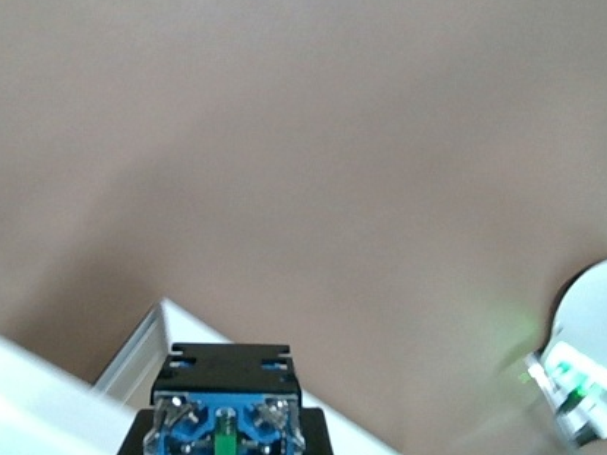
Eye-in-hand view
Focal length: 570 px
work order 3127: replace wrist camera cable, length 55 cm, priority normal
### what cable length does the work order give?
the work order gives a cable length of 55 cm.

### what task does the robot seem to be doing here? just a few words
no clear task visible

### What's the depth of pixel (284,163) in this frame?
54 cm

### How far away does the brown table at (160,128) sit from the point where this was shot?
50 cm

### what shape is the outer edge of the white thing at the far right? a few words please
rounded, like a circle

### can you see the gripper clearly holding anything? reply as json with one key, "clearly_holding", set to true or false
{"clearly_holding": false}

